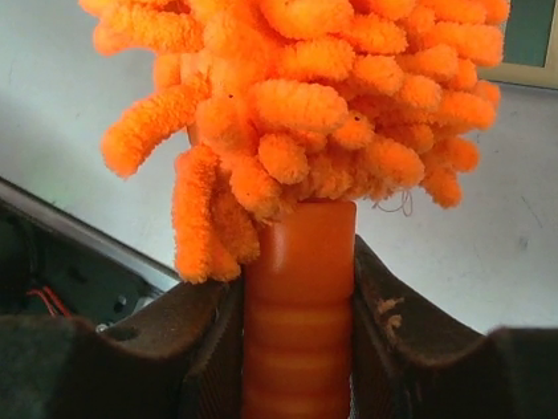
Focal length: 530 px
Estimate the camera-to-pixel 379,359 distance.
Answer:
7.1 centimeters
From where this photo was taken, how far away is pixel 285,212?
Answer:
10.6 centimeters
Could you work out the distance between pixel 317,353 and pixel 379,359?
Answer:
4.0 centimeters
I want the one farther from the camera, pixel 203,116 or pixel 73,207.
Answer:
pixel 73,207
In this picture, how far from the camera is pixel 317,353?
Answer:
10.9 centimeters
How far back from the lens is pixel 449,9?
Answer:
10.7 centimeters
